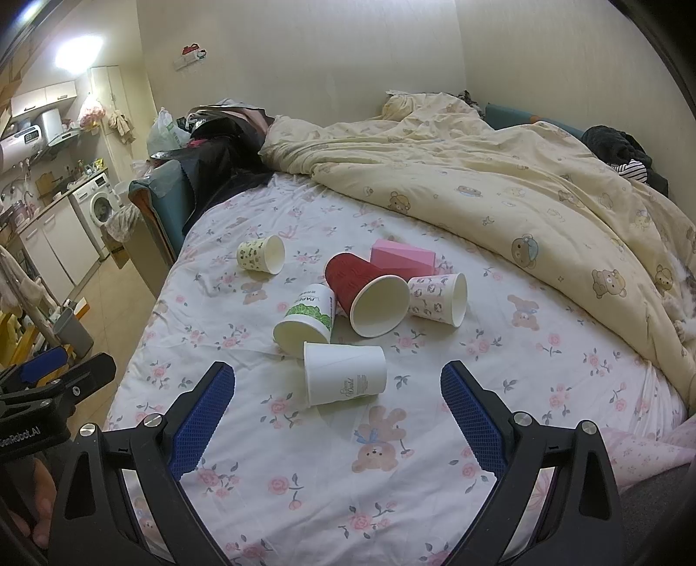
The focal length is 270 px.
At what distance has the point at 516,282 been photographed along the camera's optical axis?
35.3 cm

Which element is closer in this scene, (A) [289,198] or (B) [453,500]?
(B) [453,500]

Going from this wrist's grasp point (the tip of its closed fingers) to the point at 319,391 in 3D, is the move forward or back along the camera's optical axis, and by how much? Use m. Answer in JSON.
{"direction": "forward", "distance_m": 0.111}

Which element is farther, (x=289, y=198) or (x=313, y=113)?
(x=313, y=113)

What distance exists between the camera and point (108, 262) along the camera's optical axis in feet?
6.092

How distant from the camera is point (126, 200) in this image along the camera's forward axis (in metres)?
0.760

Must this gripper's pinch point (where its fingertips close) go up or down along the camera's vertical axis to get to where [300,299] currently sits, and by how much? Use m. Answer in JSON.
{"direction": "up", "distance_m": 0.024}

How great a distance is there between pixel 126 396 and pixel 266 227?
0.465 m

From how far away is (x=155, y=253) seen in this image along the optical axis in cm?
81.3

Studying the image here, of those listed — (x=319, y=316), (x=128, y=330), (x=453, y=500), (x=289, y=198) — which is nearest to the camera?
(x=453, y=500)

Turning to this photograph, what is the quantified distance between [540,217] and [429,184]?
238mm

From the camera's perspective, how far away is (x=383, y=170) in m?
0.599

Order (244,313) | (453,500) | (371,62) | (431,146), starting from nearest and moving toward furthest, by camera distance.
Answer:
(453,500)
(244,313)
(431,146)
(371,62)

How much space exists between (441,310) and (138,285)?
1.814 metres

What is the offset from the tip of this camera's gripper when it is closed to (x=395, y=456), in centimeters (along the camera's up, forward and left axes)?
(-12.6, 9.1, -5.5)

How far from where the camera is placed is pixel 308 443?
0.803 feet

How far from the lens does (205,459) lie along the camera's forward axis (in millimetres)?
225

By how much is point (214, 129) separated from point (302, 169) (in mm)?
566

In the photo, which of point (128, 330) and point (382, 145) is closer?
point (382, 145)

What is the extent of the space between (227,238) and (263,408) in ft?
1.399

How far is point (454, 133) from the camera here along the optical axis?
3.011 feet

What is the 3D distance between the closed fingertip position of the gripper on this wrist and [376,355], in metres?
0.143

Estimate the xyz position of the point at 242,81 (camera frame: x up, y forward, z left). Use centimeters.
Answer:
(126.9, 119.5, 58.2)

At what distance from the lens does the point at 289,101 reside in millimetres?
1316

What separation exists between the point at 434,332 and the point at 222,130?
3.950 feet

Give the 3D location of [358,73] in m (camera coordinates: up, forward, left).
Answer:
(1.302, 1.230, -0.127)

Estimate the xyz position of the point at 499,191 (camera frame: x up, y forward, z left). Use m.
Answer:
(0.208, 0.467, -0.346)
